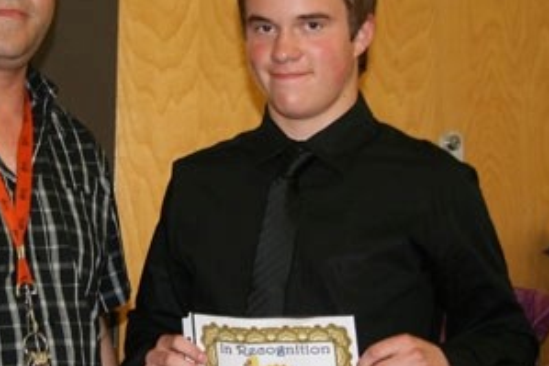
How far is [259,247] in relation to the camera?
1.91 meters

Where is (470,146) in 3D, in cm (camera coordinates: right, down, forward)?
(54, -10, 355)

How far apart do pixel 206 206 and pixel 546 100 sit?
76.5 inches

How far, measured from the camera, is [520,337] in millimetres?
1911

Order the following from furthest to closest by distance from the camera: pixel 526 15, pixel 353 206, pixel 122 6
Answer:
pixel 526 15
pixel 122 6
pixel 353 206

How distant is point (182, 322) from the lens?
6.17 ft

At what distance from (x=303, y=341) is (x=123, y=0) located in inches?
54.0

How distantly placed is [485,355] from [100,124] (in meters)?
1.25

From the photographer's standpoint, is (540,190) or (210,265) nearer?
(210,265)

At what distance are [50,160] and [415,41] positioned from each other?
1.58 metres

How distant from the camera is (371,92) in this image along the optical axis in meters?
3.35

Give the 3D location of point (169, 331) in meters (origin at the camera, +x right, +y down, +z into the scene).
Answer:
(-0.17, 0.24, 2.04)

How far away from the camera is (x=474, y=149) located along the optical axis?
356 centimetres

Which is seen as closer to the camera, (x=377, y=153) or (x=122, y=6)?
(x=377, y=153)

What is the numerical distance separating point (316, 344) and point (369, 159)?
332 millimetres

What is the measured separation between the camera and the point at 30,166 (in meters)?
2.02

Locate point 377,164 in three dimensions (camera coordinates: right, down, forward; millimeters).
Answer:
(155, -28, 1935)

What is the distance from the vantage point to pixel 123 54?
290 cm

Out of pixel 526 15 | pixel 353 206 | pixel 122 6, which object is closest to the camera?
pixel 353 206

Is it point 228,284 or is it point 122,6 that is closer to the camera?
point 228,284

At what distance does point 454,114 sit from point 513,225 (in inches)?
14.9

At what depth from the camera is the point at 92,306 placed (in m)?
2.10

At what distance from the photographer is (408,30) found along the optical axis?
11.2 ft
